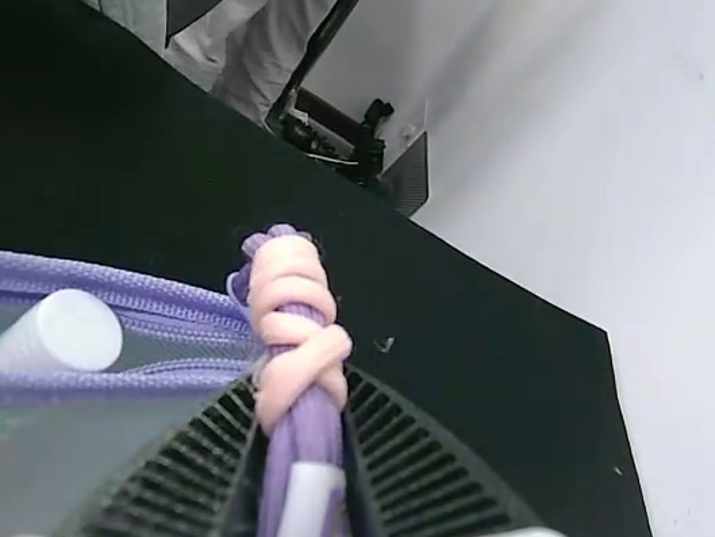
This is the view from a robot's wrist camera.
Q: What's the distance from my viewpoint to the spot at (x=529, y=213)? Give it in centimetres. Round it. Digits only.
A: 107
Q: What's the distance from my viewpoint to the spot at (x=249, y=474)? Give it in centimetres. Round it. Digits only.
A: 10
Q: What's the distance from my viewpoint to the spot at (x=685, y=106)? Give it in centimetres. Round it. Digits only.
A: 86
Q: What's the distance from my viewpoint to the spot at (x=164, y=99)? Give it in centimetres. Round it. Digits only.
A: 51
Q: What's the distance from my viewpoint to the spot at (x=489, y=264)? Give it in centimetres. Round it. Digits only.
A: 110
